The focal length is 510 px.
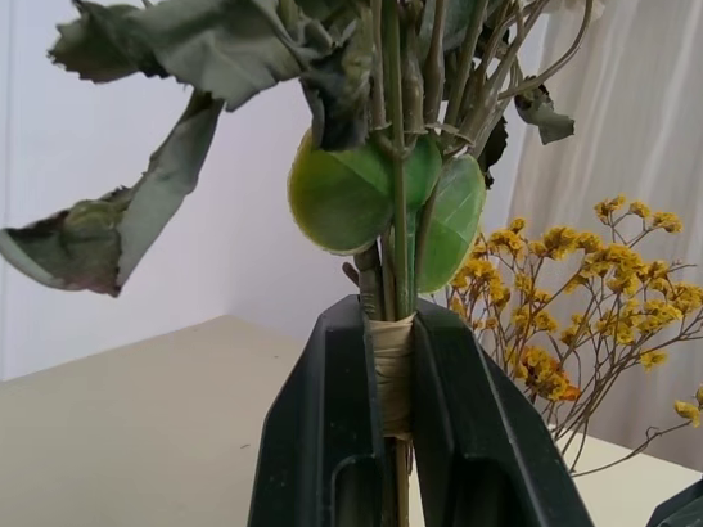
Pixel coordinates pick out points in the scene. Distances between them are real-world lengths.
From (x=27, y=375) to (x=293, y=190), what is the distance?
64.3 cm

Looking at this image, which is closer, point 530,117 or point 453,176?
point 453,176

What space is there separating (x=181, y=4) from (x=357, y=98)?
29 mm

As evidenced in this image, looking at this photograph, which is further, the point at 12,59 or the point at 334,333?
the point at 12,59

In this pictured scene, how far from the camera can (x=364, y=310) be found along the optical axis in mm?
89

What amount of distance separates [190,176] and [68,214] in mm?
20

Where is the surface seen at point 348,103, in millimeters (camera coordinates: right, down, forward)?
(0, -24, 76)

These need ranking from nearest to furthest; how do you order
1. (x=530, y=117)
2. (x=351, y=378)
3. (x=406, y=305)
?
(x=351, y=378) < (x=406, y=305) < (x=530, y=117)

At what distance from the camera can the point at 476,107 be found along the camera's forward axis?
0.09 metres

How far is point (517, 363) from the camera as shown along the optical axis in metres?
0.27

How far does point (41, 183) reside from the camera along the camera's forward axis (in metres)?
0.55

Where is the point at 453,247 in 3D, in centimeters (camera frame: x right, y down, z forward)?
(1.8, -0.3, 9.2)

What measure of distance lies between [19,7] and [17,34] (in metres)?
0.03

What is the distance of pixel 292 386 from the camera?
0.07 m

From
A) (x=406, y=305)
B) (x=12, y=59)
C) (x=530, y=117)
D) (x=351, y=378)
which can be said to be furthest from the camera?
(x=12, y=59)

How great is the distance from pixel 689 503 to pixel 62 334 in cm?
63.9

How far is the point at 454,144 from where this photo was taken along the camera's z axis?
90 millimetres

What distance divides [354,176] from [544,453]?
0.161 ft

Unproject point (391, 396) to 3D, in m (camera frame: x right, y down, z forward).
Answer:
(0.007, 0.023, 0.086)

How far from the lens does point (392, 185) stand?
0.09 m

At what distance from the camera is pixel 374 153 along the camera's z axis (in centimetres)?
8.3

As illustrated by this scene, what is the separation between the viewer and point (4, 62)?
494 mm

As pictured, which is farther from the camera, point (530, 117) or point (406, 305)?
point (530, 117)
